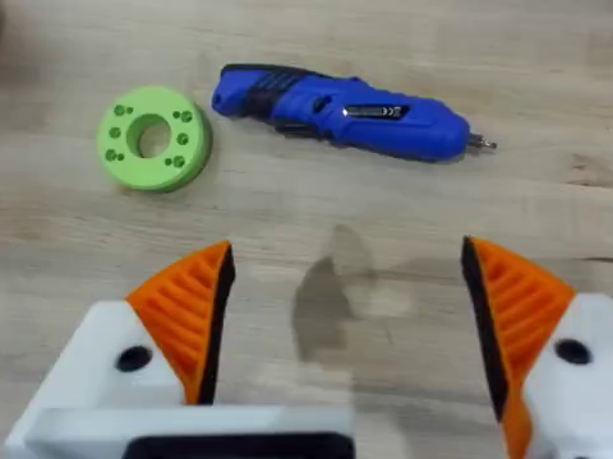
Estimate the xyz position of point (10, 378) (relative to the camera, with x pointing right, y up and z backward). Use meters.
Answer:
(-0.239, -0.121, -0.400)

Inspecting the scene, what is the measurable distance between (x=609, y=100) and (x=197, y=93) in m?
0.347

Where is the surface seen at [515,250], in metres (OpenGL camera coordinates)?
(0.166, -0.017, -0.361)

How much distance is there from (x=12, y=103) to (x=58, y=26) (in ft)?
0.266

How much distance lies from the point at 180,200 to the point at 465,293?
0.246 m

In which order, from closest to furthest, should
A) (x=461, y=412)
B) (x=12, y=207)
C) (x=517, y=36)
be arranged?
(x=461, y=412) < (x=517, y=36) < (x=12, y=207)

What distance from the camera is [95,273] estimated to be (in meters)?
0.402

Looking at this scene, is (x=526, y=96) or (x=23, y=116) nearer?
(x=526, y=96)

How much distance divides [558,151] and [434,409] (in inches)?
9.06

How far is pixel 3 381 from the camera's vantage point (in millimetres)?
400

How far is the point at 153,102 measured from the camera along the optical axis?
15.45 inches

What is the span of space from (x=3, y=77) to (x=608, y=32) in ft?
1.734

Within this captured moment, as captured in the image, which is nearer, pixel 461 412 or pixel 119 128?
pixel 461 412

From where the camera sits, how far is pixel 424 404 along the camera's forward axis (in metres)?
0.356

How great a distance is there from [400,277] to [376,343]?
56 millimetres

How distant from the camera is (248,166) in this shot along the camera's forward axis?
39.7cm

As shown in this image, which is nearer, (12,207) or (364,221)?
(364,221)

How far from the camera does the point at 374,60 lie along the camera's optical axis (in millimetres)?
395

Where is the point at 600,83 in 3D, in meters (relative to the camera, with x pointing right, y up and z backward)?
(0.244, 0.122, -0.369)

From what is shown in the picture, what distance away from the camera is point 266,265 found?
0.385 metres

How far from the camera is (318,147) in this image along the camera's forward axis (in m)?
0.392

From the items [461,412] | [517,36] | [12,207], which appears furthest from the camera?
[12,207]

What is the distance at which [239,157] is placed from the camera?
399 millimetres
